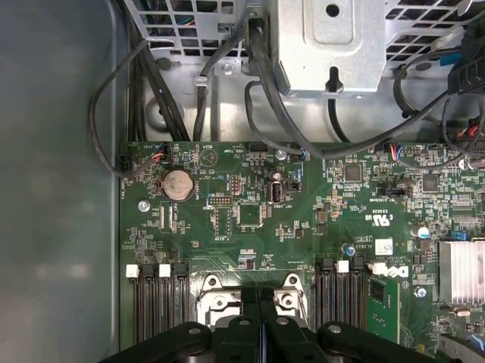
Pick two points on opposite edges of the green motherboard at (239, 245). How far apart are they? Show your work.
True span ≈ 22.6 cm
Edge pixels: (120, 243), (438, 251)
Span in the image = √((438 - 120)² + (251 - 243)²) = 318 px
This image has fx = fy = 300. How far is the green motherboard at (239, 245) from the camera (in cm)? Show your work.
Distance from the camera = focal length × true span / span in the image = 300 × 22.6 / 318 = 21.3 cm
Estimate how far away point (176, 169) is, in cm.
20.2
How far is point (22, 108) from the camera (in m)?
0.107
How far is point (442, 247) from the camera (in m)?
0.211
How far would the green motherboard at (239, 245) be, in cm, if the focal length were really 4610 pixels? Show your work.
Distance from the camera = focal length × true span / span in the image = 4610 × 22.6 / 318 = 327.6 cm
